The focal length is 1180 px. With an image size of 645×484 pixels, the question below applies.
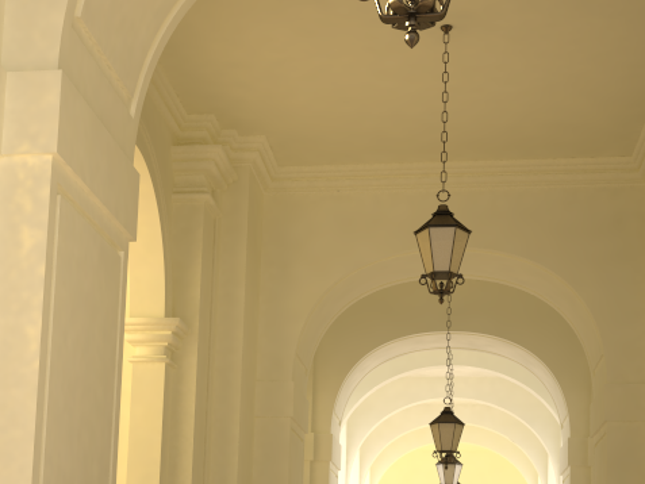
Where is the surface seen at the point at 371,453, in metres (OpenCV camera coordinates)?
(1.30, 5.55, 30.96)

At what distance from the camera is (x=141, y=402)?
1199 centimetres

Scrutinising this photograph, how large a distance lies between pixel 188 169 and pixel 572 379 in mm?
7883

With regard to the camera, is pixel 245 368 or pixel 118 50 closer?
pixel 118 50

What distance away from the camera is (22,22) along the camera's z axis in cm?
607

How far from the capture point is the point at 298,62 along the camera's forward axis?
1192 cm

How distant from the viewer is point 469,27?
442 inches

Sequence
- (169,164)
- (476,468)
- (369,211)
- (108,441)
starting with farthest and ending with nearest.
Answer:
(476,468) > (369,211) > (169,164) > (108,441)

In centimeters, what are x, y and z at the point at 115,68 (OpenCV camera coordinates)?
(-117, -97, 686)

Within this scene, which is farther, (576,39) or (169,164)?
(169,164)

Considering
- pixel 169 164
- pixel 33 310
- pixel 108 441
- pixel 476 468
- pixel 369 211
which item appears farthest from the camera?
pixel 476 468

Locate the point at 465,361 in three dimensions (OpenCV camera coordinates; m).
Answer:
(2.83, 2.38, 23.68)

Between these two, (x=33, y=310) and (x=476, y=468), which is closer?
(x=33, y=310)

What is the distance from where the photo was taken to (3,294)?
5660 mm

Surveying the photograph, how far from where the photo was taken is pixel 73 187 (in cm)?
615

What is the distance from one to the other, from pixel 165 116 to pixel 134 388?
286 centimetres

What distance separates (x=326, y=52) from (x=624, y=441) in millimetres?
5502

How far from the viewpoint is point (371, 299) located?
743 inches

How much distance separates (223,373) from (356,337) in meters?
5.81

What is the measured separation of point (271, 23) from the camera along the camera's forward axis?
11159 millimetres

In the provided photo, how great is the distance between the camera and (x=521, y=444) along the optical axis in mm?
30625

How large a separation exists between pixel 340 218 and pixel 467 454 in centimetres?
2674

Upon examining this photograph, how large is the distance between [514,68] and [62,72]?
686 centimetres
